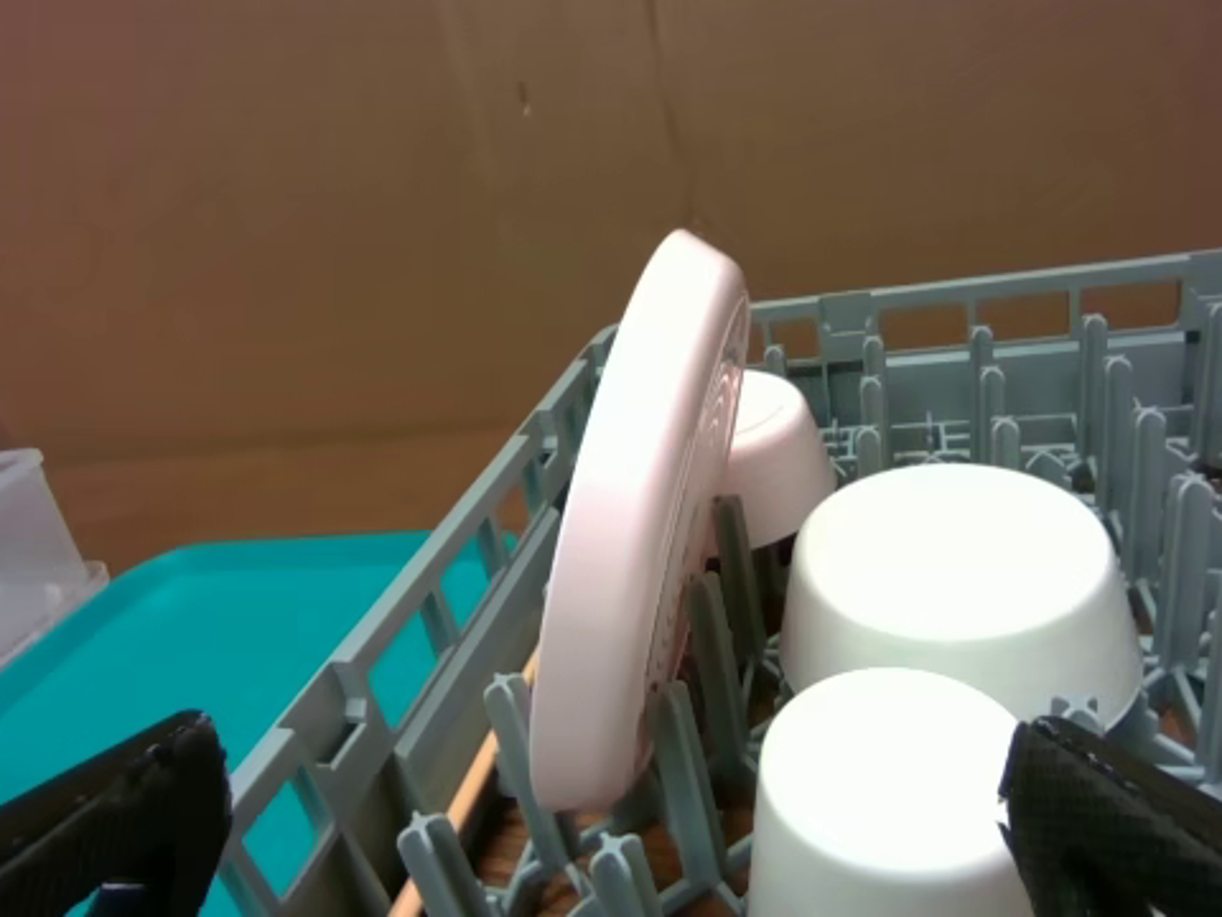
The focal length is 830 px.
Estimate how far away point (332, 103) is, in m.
0.607
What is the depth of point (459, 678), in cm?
31.9
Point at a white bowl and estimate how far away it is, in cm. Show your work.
Pixel: (955, 574)
Endpoints: (793, 565), (1128, 608)
Span in pixels = √((1128 − 793)² + (608 − 565)²) = 338 px
Real span ≈ 9.9 cm
Depth = focal length × real span ÷ span in pixels = 830 × 9.9 ÷ 338 = 24.3 cm
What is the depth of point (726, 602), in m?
0.340
